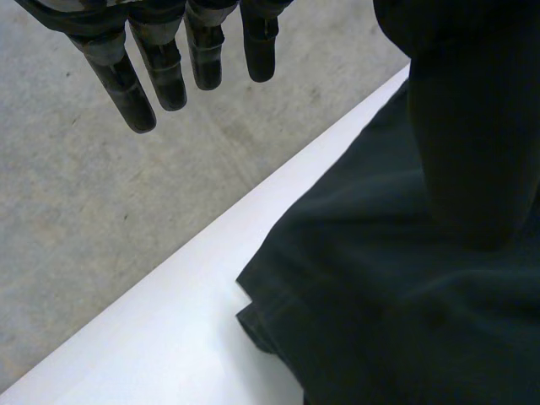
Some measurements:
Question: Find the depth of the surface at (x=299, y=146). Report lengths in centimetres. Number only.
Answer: 66.2

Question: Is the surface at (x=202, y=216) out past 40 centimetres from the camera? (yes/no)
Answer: Yes

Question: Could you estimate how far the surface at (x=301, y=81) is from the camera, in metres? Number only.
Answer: 0.647

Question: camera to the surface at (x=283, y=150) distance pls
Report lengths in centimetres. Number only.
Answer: 65.0

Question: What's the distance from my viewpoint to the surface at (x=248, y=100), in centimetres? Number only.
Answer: 60.8

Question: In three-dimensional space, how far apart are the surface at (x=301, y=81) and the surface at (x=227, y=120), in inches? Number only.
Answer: 6.8

